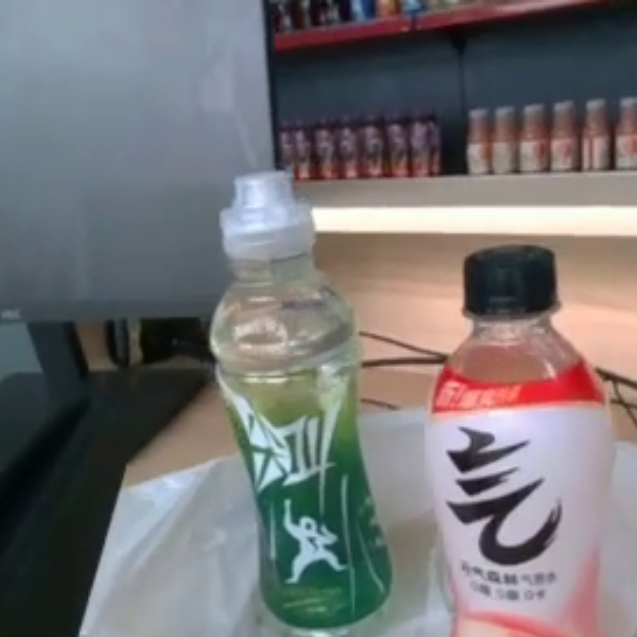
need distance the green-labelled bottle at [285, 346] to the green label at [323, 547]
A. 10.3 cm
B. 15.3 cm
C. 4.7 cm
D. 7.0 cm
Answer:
A. 10.3 cm
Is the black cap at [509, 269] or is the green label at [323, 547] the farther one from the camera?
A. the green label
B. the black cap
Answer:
A. the green label
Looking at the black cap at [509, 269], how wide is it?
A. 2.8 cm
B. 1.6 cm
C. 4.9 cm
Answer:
A. 2.8 cm
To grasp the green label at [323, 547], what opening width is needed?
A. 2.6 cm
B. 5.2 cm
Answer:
B. 5.2 cm
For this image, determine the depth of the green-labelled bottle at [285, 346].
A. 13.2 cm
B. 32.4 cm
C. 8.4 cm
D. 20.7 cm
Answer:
B. 32.4 cm
